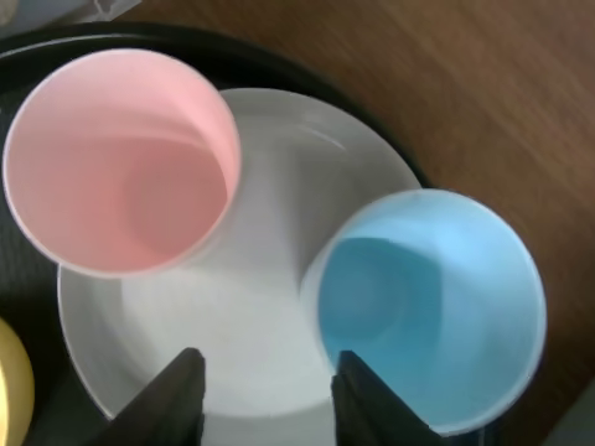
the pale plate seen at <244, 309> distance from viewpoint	0.208 metres
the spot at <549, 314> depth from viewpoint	0.238 metres
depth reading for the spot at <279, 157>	0.222 metres
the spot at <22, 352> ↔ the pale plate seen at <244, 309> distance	0.107 metres
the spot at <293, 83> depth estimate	0.216 metres
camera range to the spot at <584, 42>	0.271 metres
